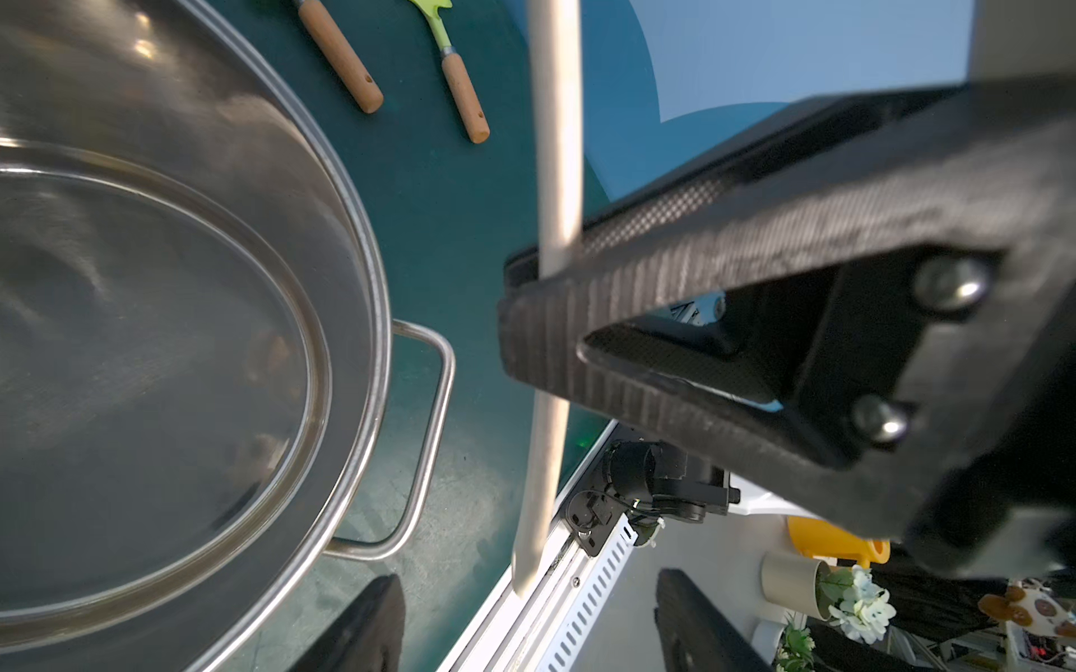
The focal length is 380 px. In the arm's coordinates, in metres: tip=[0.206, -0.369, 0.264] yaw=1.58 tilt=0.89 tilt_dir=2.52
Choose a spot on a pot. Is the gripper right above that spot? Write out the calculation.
Pot: at (196, 323)
Where the gripper would land: (422, 520)
Error right in the image ~ -0.099 m
Error up in the image ~ 0.103 m
Image right, in the arm's axes = (cos(yaw), sin(yaw)) = (cos(1.58), sin(1.58)) = (-0.009, 1.000)
Image up, in the arm's axes = (-sin(yaw), cos(yaw)) = (-1.000, -0.009)
Move = error right * image right + error up * image up = -0.099 * (-0.009, 1.000) + 0.103 * (-1.000, -0.009) = (-0.102, -0.100) m
Goal = tip + move = (0.206, -0.369) + (-0.102, -0.100) = (0.104, -0.469) m
Distance to move = sqrt((-0.102)**2 + (-0.100)**2) = 0.143 m
Lined up (within 0.02 m)? 0.143 >= 0.02, so no
